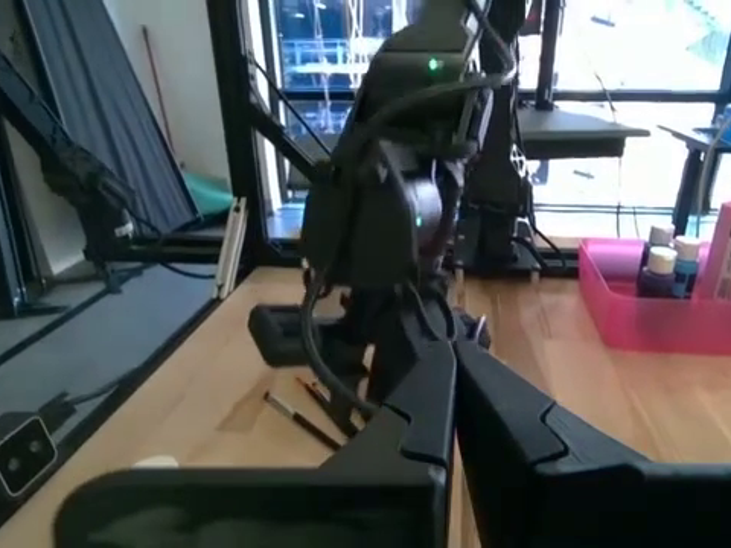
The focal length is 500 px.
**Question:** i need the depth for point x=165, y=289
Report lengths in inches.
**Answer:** It's roughly 106.0 in from the lens.

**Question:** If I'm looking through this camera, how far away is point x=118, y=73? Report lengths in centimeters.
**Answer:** Depth: 286.5 cm.

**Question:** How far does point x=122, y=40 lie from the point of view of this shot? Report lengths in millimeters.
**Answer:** Looks like 3213 mm.

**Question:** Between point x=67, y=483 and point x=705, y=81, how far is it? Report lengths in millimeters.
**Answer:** 3834 mm or so.

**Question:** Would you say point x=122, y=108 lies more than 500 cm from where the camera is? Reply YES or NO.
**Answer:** NO

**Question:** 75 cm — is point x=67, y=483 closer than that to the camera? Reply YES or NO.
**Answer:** YES

